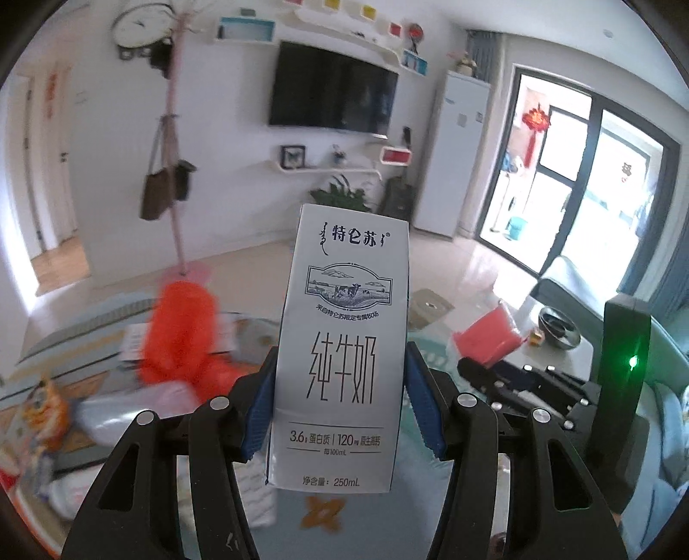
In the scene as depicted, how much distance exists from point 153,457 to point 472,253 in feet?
9.245

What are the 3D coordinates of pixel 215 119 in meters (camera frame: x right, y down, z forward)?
(-0.771, -0.989, 1.218)

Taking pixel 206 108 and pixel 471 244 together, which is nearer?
pixel 206 108

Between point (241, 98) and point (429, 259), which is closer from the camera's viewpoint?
point (241, 98)

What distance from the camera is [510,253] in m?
2.621

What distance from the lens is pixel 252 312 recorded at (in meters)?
1.345

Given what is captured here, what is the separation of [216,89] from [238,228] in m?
0.978

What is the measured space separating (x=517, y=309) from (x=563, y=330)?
26.1 centimetres

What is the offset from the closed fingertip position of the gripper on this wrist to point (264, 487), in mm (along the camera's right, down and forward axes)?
(-64, 127, 29)

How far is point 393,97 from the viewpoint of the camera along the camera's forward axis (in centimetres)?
177.5

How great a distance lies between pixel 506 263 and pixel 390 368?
290.9 cm

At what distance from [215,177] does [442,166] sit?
1.943m

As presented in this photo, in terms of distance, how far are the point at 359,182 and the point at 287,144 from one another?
75.0 centimetres

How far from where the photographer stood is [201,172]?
1358 mm

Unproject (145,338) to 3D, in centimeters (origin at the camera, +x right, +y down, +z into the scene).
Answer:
(-18.3, 4.9, 19.0)

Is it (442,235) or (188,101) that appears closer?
(188,101)

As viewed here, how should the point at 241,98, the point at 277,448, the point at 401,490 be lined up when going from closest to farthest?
the point at 277,448 → the point at 401,490 → the point at 241,98

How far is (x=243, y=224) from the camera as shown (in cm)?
173.8

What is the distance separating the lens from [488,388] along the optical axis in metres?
0.140

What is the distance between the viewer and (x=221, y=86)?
1106mm

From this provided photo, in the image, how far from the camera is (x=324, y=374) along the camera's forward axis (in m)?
0.100

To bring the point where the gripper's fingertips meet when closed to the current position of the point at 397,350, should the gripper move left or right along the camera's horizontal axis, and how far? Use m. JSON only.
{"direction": "right", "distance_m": 0.022}

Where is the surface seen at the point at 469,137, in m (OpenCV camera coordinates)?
(1.144, -1.363, 1.962)

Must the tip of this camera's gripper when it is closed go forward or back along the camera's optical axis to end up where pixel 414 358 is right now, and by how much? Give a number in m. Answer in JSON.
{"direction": "back", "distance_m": 0.028}

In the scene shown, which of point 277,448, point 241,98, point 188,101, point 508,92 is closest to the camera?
point 277,448

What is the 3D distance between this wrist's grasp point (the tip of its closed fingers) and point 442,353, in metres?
0.378

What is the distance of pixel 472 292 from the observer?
6.165 ft
